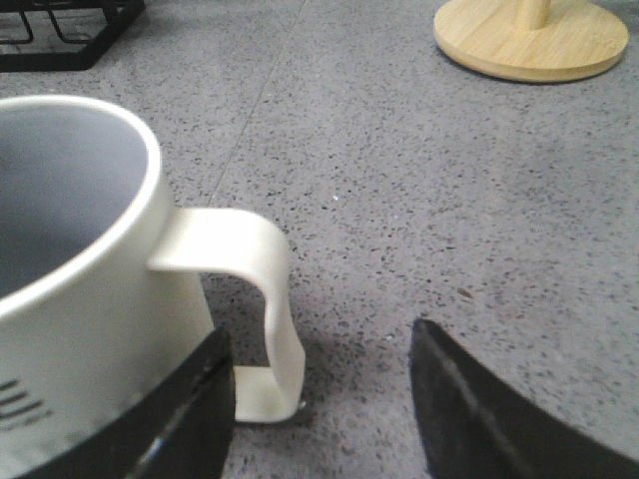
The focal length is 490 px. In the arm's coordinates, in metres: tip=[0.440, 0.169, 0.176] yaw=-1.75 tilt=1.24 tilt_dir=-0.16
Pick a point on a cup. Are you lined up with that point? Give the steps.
Cup: pixel (105, 308)
Going straight down, the gripper lands at: (340, 463)
Gap right in the picture ≈ -0.039 m
Gap up in the picture ≈ -0.009 m (measured parallel to the ground, though from here the point appears above the landing spot)
Picture right, in the arm's axes = (cos(yaw), sin(yaw)) = (cos(-1.75), sin(-1.75)) = (-0.178, -0.984)
Picture up, in the arm's axes = (-sin(yaw), cos(yaw)) = (0.984, -0.178)
Move = gap right × picture right + gap up × picture up = -0.039 × (-0.178, -0.984) + (-0.009) × (0.984, -0.178) = (-0.002, 0.040) m
Goal = tip + move = (0.440, 0.169) + (-0.002, 0.040) = (0.438, 0.209) m
Distance to move = √((-0.002)² + 0.040²) = 0.040 m
Lined up (within 0.02 m)? 0.040 ≥ 0.02, so no
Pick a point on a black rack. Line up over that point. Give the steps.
Black rack: pixel (76, 30)
Going straight down, the gripper lands at: (340, 463)
Gap right in the picture ≈ -0.198 m
Gap up in the picture ≈ 0.338 m
Picture right, in the arm's axes = (cos(yaw), sin(yaw)) = (cos(-1.75), sin(-1.75)) = (-0.178, -0.984)
Picture up, in the arm's axes = (-sin(yaw), cos(yaw)) = (0.984, -0.178)
Move = gap right × picture right + gap up × picture up = -0.198 × (-0.178, -0.984) + 0.338 × (0.984, -0.178) = (0.368, 0.135) m
Goal = tip + move = (0.440, 0.169) + (0.368, 0.135) = (0.808, 0.304) m
Distance to move = √(0.368² + 0.135²) = 0.392 m
Lined up before the move (within 0.02 m)? 0.392 ≥ 0.02, so no
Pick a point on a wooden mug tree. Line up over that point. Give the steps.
Wooden mug tree: pixel (522, 40)
Going straight down, the gripper lands at: (340, 463)
Gap right in the picture ≈ 0.129 m
Gap up in the picture ≈ 0.258 m
Picture right, in the arm's axes = (cos(yaw), sin(yaw)) = (cos(-1.75), sin(-1.75)) = (-0.178, -0.984)
Picture up, in the arm's axes = (-sin(yaw), cos(yaw)) = (0.984, -0.178)
Move = gap right × picture right + gap up × picture up = 0.129 × (-0.178, -0.984) + 0.258 × (0.984, -0.178) = (0.231, -0.173) m
Goal = tip + move = (0.440, 0.169) + (0.231, -0.173) = (0.671, -0.004) m
Distance to move = √(0.231² + (-0.173)²) = 0.289 m
Lined up before the move (within 0.02 m)? 0.289 ≥ 0.02, so no
